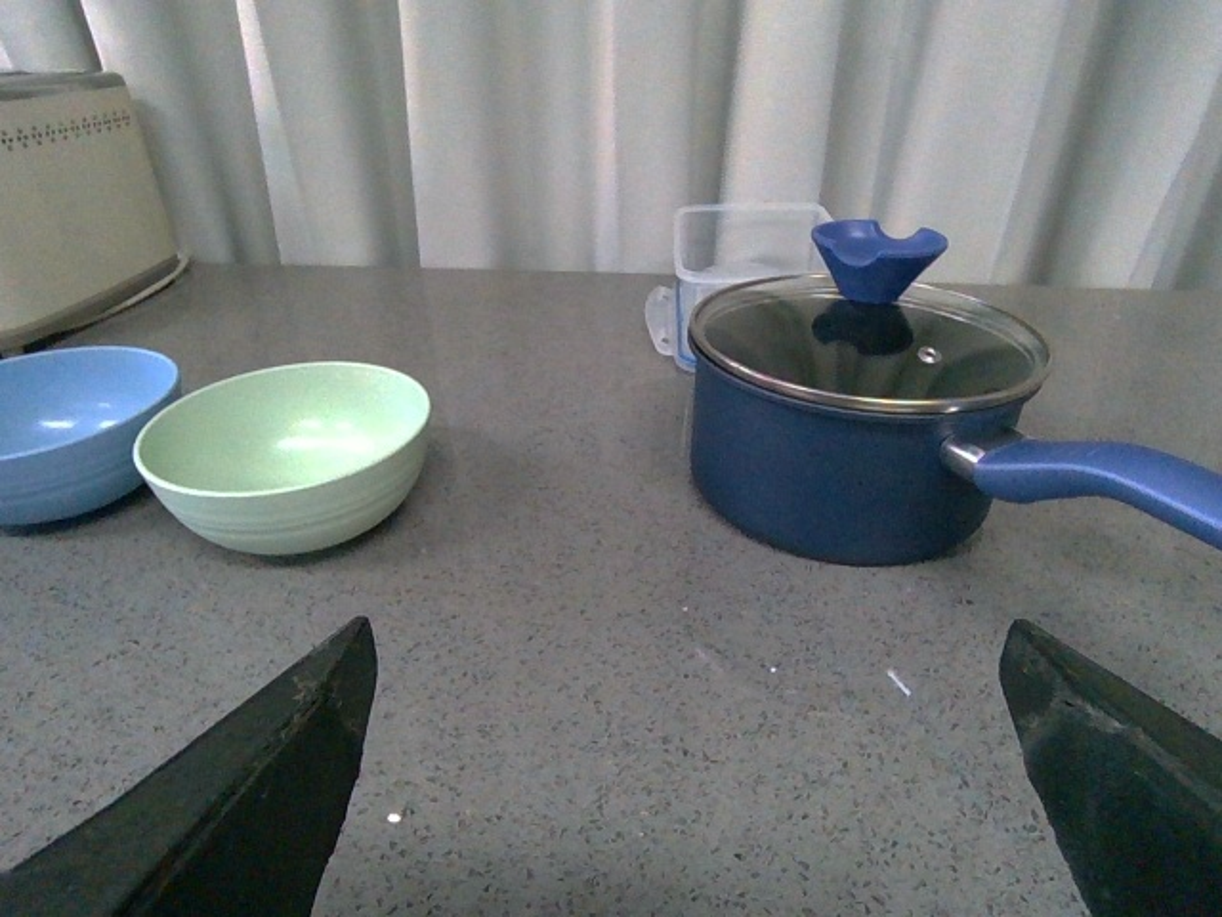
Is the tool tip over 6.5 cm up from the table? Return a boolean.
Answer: True.
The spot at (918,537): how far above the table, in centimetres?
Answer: 2.0 cm.
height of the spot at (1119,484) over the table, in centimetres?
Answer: 9.0 cm.
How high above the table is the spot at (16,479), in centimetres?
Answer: 4.3 cm.
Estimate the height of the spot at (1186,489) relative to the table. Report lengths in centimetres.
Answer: 9.7 cm.
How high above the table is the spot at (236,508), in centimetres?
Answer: 4.8 cm.
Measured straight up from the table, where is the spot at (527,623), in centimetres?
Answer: 0.0 cm.
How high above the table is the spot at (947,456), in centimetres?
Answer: 6.8 cm.
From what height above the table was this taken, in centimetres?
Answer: 22.7 cm.
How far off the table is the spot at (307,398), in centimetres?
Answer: 4.0 cm.
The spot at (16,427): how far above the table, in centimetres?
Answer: 2.0 cm.
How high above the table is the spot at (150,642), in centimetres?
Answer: 0.0 cm.
